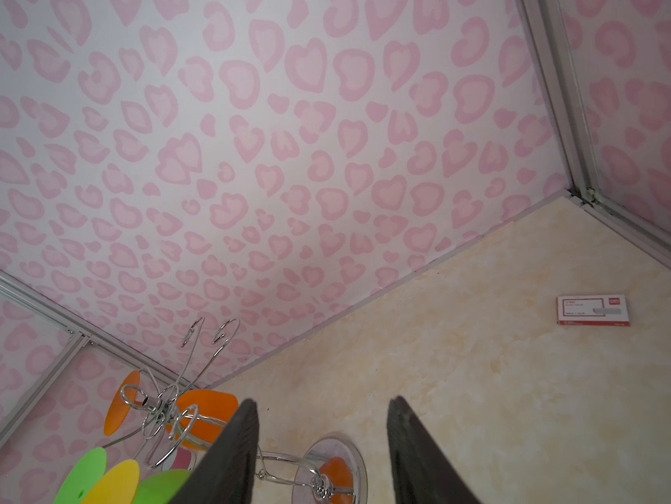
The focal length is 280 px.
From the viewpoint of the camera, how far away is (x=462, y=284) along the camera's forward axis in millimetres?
569

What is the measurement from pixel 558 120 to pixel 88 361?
1.23 m

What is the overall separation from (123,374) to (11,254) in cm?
41.8

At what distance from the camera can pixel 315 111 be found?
19.93 inches

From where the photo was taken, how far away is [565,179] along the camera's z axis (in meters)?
0.58

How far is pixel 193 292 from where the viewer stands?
2.402 ft

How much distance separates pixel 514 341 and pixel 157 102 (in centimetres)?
71.1

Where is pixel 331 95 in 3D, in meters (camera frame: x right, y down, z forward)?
(-0.009, -0.255, 0.492)

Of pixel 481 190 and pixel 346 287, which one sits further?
pixel 346 287

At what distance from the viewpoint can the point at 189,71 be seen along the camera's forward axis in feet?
1.55

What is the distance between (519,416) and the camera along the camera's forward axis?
0.38 m

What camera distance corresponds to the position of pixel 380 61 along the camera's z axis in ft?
1.53

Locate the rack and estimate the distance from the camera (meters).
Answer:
(162, 408), 0.308 meters

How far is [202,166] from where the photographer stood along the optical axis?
21.94 inches

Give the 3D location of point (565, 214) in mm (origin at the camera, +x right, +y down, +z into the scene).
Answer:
(409, -63, 529)

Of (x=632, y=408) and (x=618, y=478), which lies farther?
(x=632, y=408)

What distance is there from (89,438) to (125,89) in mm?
806
